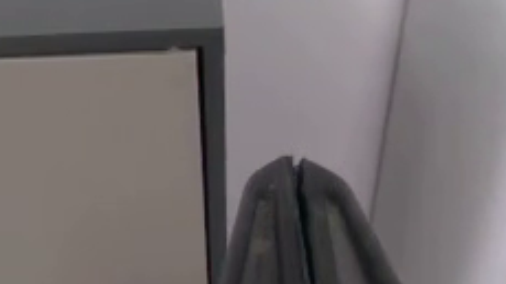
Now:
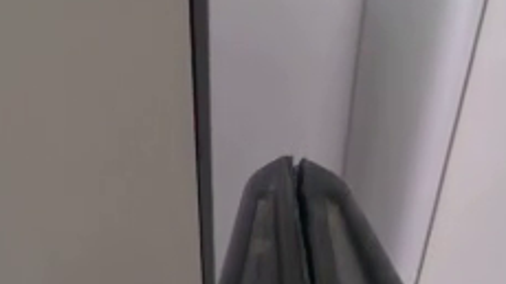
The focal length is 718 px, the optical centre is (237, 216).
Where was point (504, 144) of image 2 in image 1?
out of view
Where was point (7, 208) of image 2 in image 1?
out of view
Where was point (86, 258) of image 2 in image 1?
out of view
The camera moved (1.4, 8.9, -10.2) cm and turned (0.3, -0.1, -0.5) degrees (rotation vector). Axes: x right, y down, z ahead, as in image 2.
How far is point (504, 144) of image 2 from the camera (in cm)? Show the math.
Same point in image 1: out of view, so can't triangulate
Estimated depth: about 54.0 cm
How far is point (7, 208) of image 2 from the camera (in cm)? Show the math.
Same point in image 1: out of view, so can't triangulate
Estimated depth: about 55.6 cm
